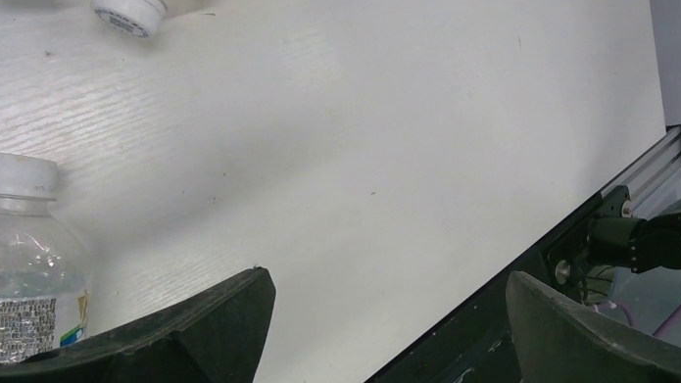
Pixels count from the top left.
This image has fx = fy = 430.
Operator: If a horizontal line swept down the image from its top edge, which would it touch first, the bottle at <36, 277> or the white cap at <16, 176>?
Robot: the white cap
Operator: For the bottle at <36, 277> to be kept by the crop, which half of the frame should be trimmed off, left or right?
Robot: right
